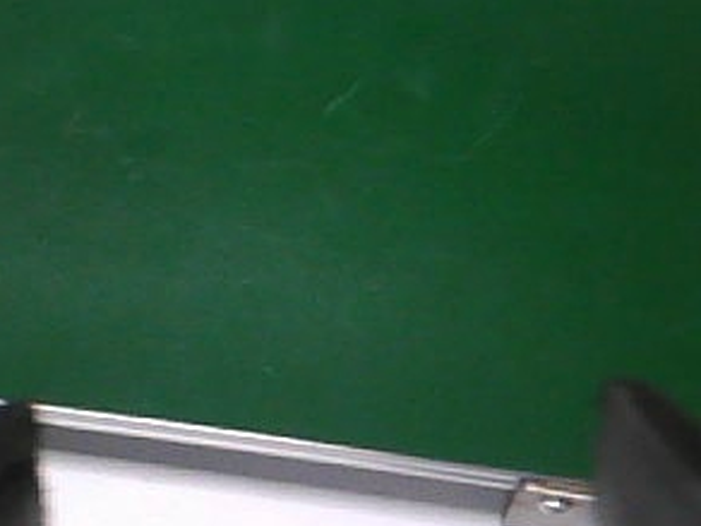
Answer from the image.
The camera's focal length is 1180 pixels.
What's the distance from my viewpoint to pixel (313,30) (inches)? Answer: Close to 11.8 in.
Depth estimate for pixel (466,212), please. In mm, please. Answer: Depth: 282 mm.
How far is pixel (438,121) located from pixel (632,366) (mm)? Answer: Best guess: 74 mm.
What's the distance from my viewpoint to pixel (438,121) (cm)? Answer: Looks like 29.0 cm.
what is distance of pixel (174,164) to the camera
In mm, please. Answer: Close to 289 mm.
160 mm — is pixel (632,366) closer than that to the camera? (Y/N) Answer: N.
